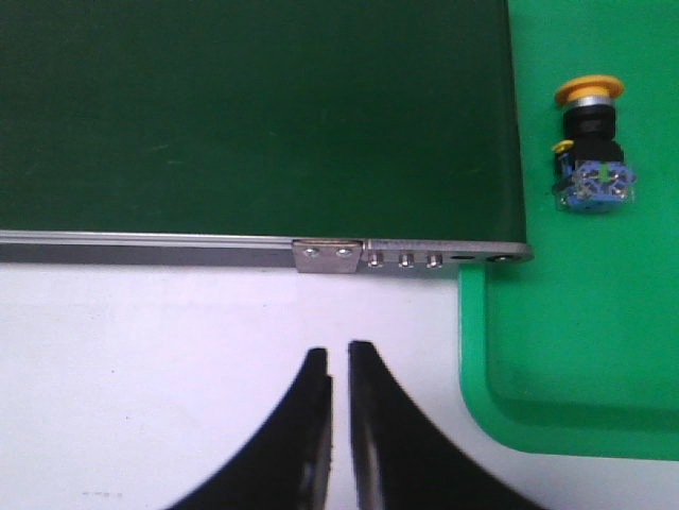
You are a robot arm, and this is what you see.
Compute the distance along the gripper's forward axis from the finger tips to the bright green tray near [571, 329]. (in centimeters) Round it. 16 cm
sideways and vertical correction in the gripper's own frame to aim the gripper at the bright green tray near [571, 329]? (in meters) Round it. right by 0.13 m, down by 0.08 m
